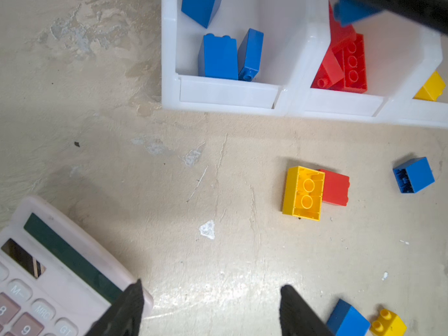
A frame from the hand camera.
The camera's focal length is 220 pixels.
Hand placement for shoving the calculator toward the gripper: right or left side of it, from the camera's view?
Left
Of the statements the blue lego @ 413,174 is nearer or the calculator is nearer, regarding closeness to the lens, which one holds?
The calculator is nearer
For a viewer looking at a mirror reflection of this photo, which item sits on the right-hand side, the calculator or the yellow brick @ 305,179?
The calculator
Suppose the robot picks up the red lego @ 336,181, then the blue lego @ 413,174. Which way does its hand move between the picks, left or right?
Right
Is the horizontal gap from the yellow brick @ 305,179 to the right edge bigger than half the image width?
No
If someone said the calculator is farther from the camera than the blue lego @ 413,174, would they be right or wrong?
Wrong
